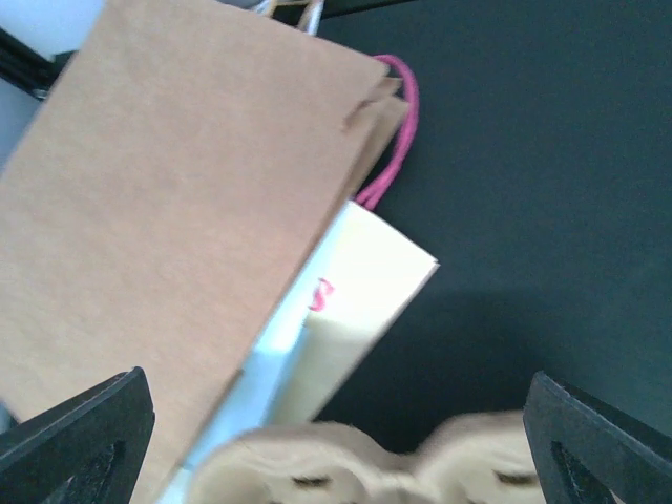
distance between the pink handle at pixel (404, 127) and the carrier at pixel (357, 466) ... 19 cm.
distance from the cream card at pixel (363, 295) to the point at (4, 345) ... 26 cm.
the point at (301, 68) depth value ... 24 cm.
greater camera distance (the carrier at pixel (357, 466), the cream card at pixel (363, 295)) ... The cream card.
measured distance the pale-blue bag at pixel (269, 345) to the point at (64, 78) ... 27 cm.
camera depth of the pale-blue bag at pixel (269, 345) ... 25 cm.
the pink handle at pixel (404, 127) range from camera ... 26 cm.
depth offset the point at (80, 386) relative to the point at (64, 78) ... -5 cm.
